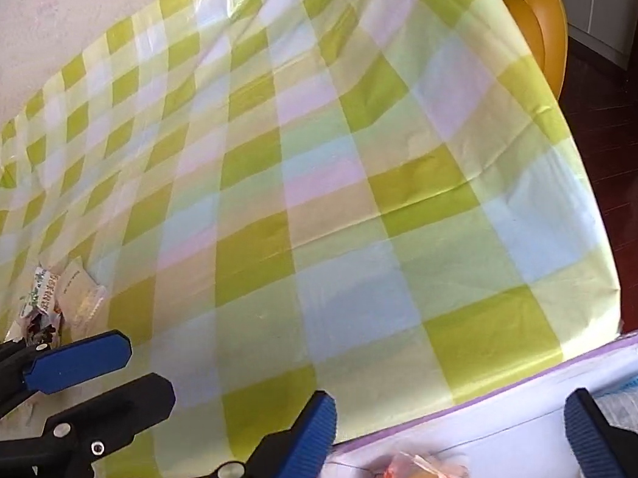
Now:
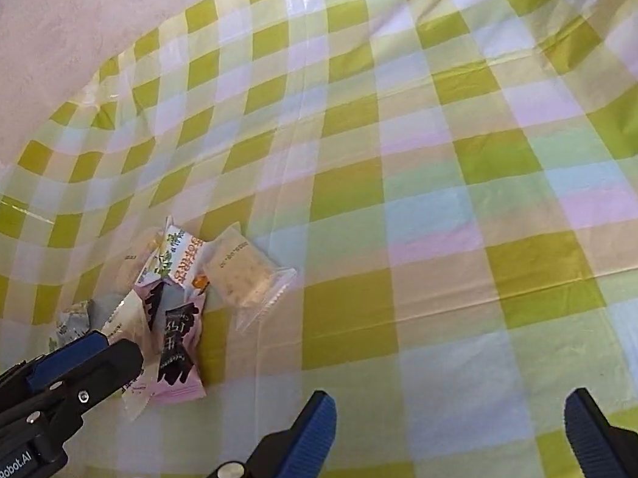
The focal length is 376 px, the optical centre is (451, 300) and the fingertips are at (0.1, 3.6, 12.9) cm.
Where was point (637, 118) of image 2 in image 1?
[378, 86]
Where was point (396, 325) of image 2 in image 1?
[152, 318]
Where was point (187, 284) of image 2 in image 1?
[50, 311]
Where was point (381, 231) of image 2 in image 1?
[158, 244]
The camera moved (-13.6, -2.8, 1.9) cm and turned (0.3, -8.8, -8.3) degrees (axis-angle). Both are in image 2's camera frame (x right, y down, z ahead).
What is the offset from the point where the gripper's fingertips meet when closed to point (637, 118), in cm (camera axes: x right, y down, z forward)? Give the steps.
In image 1: (378, 86)
Lens distortion: too large to triangulate
Depth by eye ~ 24.0 cm
Right of the camera ~ 14.3 cm
Down from the camera ~ -14.1 cm
Offset = (right, down, depth) - fingertips = (14.3, -14.1, 24.0) - (0.1, 3.6, 12.9) = (14.2, -17.7, 11.1) cm
Between the fingers? no
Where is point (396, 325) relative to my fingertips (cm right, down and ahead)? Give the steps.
In image 1: (152, 318)
Lens distortion: too large to triangulate
Depth by eye ~ 20.0 cm
Right of the camera = (x - centre x) * depth / focal length = (396 - 451) * 20.0 / 376 = -2.9 cm
Down from the camera = (y - centre y) * depth / focal length = (325 - 300) * 20.0 / 376 = 1.3 cm
Offset = (right, down, depth) - fingertips = (-2.9, 1.3, 20.0) - (0.1, 3.6, 12.9) = (-3.0, -2.3, 7.1) cm
Between the fingers? no
